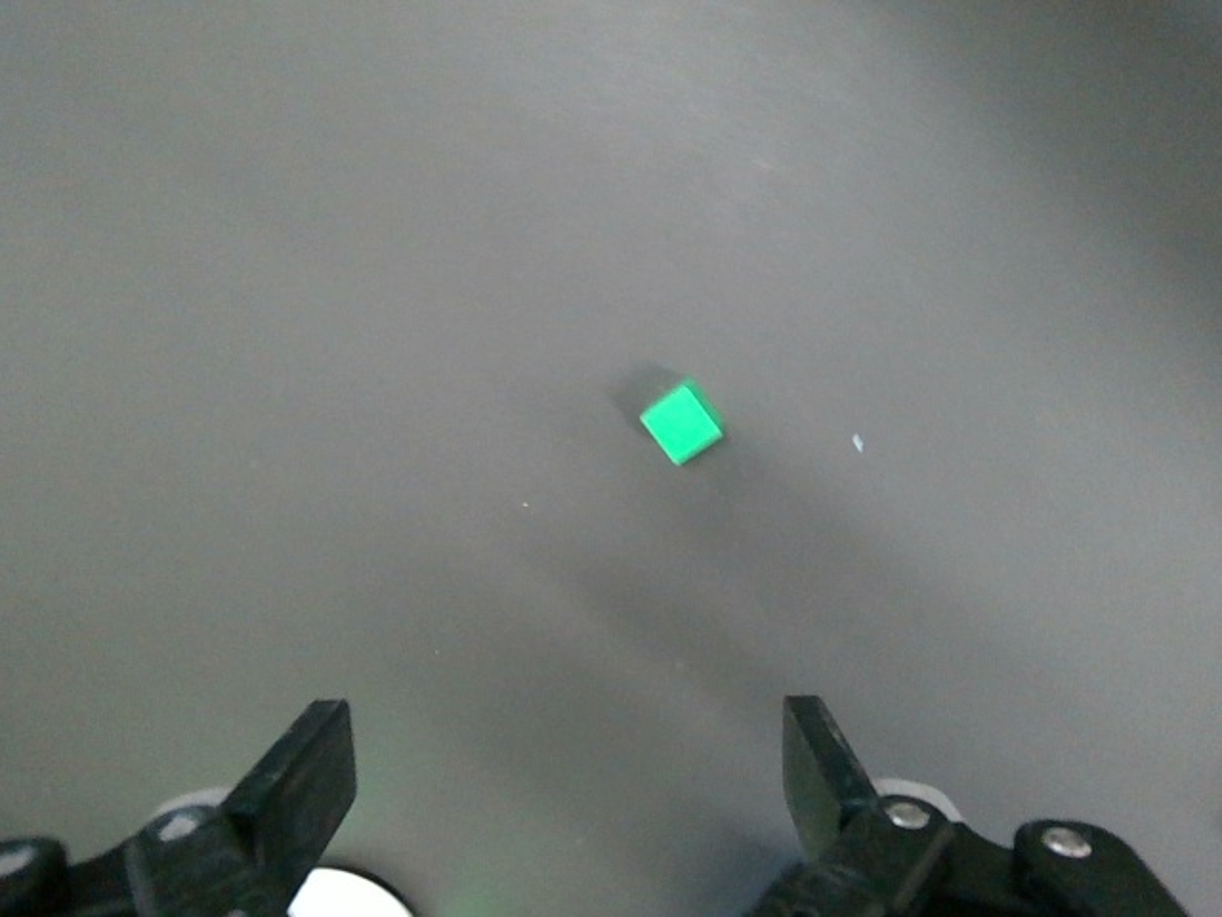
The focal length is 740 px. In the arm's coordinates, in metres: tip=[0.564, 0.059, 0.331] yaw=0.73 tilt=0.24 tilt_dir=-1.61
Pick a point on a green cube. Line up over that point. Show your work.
Green cube: pixel (684, 425)
Spot straight below the gripper: (682, 437)
Error right in the picture: about 0.001 m
Error up in the picture: about 0.009 m
Picture right, in the arm's axes = (cos(yaw), sin(yaw)) = (cos(0.73), sin(0.73)) = (0.745, 0.667)
Picture up, in the arm's axes = (-sin(yaw), cos(yaw)) = (-0.667, 0.745)
Move = error right * picture right + error up * picture up = 0.001 * (0.745, 0.667) + 0.009 * (-0.667, 0.745) = (-0.005, 0.007) m
Target = tip + move = (0.564, 0.059) + (-0.005, 0.007) = (0.559, 0.066) m
Distance to move = sqrt((-0.005)^2 + 0.007^2) = 0.009 m
Lined up to begin with (within 0.02 m)? 0.009 < 0.02, so yes
